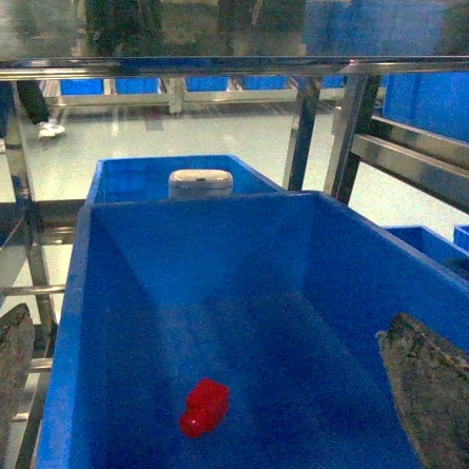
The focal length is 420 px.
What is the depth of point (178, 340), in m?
0.574
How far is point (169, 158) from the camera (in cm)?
102.1
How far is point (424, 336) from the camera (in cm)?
8.7
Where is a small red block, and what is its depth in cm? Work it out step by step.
Position in the image: (204, 407)
Edges: (190, 438), (217, 383)
Size in pixels = √((217 - 190)² + (438 - 383)²) = 61 px
Real size ≈ 6.0 cm
Depth = focal length · real size / size in pixels = 420 · 6.0 / 61 = 41.3 cm
